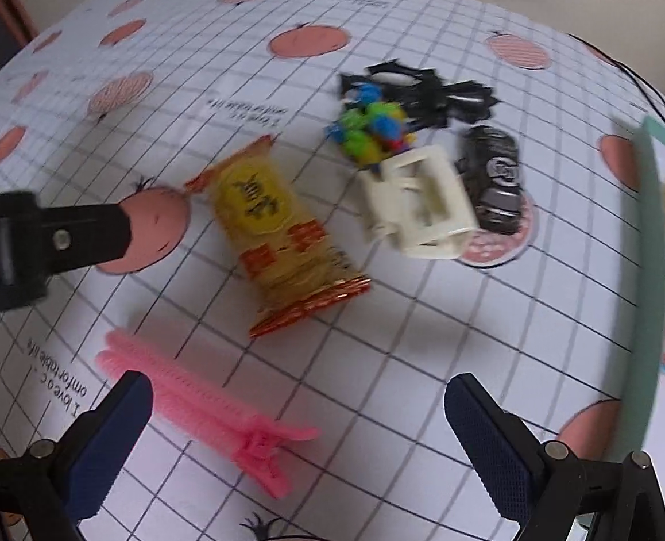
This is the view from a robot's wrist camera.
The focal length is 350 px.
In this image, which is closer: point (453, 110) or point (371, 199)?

point (371, 199)

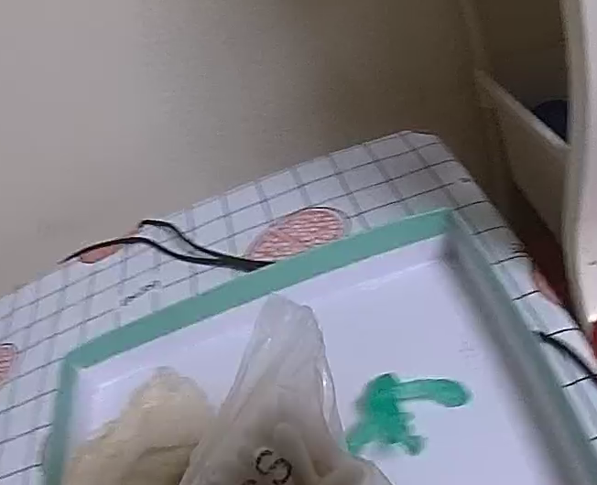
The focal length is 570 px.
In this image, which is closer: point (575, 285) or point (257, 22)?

point (575, 285)

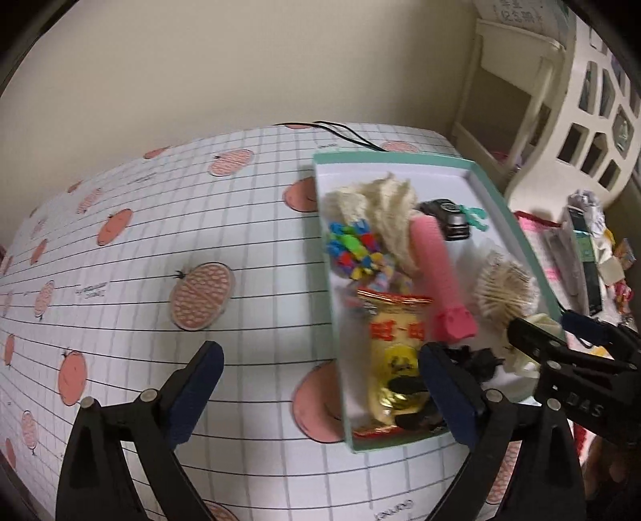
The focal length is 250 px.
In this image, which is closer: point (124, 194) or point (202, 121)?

point (124, 194)

